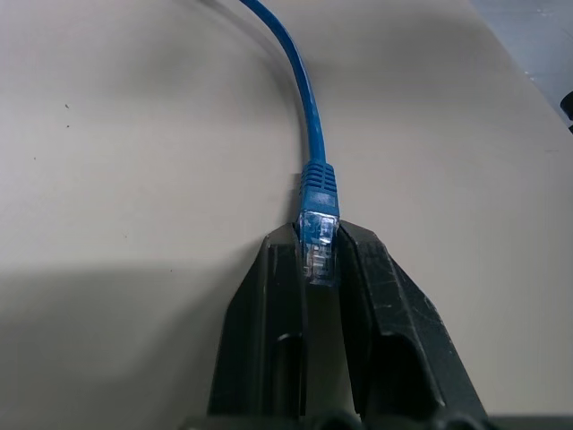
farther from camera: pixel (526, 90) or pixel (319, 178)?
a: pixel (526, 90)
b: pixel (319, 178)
a
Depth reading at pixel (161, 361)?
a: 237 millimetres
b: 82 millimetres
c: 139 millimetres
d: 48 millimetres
b
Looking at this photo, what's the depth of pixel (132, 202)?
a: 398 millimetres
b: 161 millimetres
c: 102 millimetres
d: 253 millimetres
c
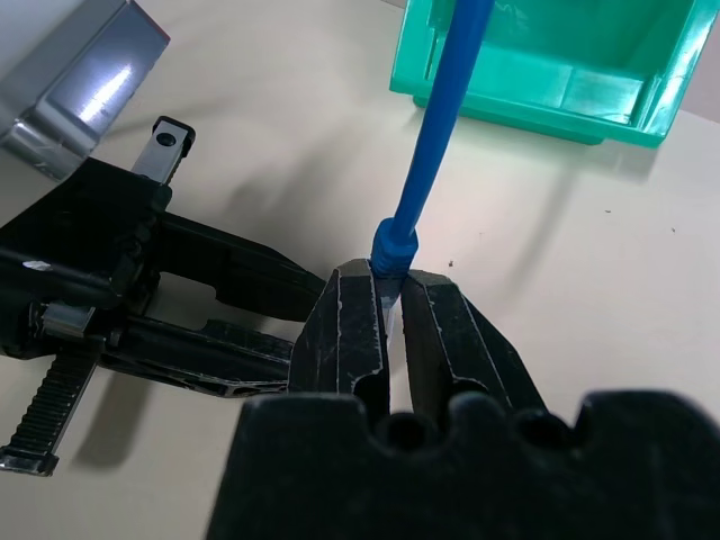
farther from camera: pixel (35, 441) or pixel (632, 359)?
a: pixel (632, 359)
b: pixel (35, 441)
a
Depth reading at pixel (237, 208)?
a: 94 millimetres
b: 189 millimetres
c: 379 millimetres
b
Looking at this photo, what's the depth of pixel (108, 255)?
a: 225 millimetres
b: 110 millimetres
b
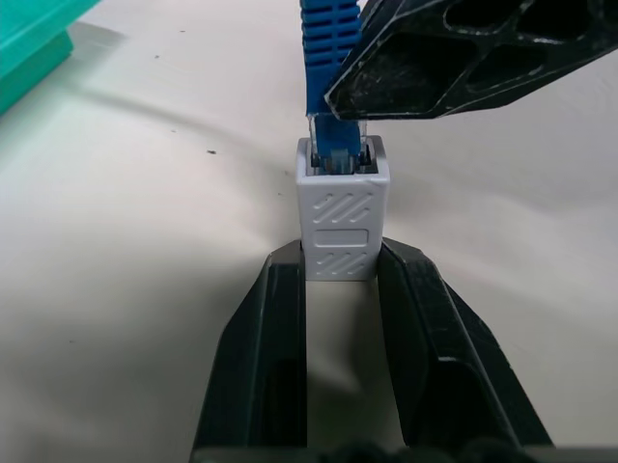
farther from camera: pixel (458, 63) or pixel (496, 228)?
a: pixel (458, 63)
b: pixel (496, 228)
b
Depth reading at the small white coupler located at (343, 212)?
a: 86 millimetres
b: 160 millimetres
a
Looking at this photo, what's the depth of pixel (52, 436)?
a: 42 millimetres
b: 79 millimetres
b
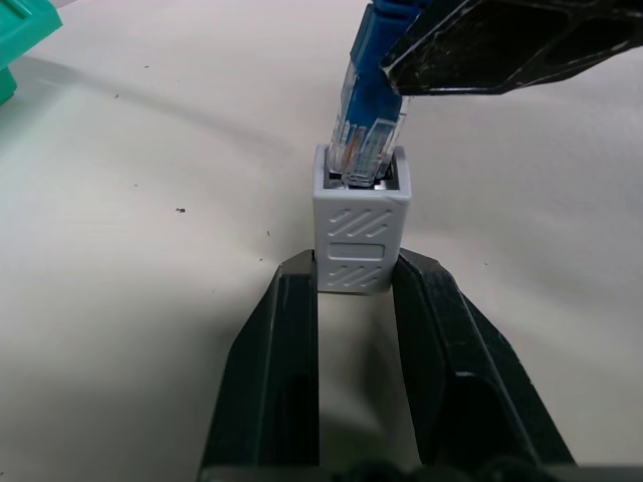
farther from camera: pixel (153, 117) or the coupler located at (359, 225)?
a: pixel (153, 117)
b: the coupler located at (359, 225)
a
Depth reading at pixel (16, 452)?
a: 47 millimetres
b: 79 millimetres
b
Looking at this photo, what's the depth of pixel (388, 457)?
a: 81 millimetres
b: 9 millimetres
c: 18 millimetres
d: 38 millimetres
a
